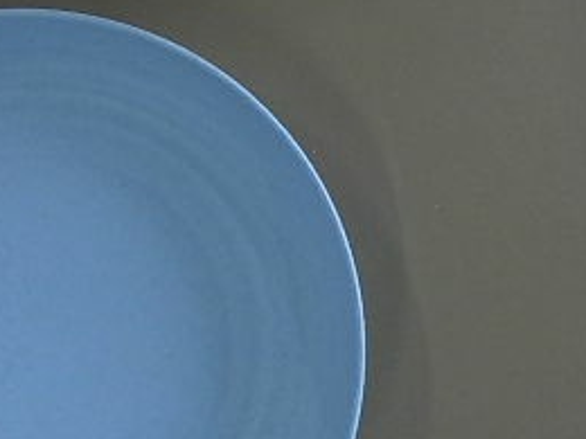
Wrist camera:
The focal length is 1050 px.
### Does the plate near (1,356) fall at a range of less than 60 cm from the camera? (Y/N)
Y

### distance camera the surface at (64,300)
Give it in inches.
It's roughly 14.6 in from the lens.

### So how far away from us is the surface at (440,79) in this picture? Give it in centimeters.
38.1 cm, roughly.

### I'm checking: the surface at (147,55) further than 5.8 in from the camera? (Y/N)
Y

